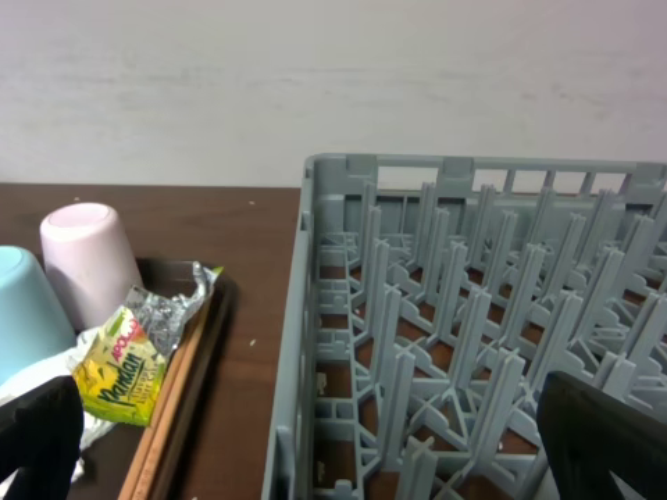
If the picture were mirrored top-to-bottom, would the wrapper seen at <127, 374> then sit nearer the top edge than the pale cup seen at <89, 264>?
yes
If the photo is cropped starting at the lower edge, would the wrapper seen at <127, 374> be removed before the pale cup seen at <89, 264>?
yes
